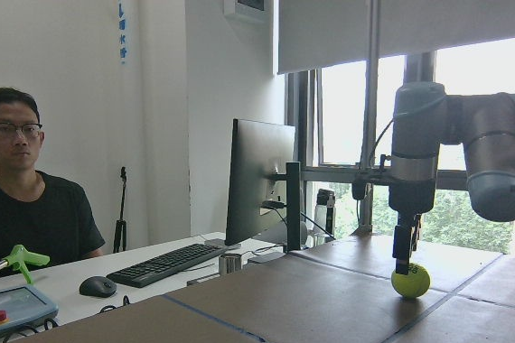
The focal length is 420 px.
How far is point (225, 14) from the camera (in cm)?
250.1
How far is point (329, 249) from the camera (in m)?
1.138
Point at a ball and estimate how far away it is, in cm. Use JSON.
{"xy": [413, 284], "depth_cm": 76.4}
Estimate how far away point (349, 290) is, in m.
0.834
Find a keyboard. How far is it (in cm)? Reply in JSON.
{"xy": [146, 273], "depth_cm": 123.8}
